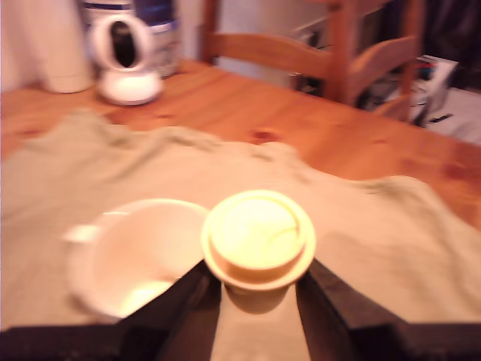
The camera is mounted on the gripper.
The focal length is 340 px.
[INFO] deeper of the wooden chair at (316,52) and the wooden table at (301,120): The wooden chair.
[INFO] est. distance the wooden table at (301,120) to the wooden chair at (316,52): 9 inches.
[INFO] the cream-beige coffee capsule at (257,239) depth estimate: 4 inches.
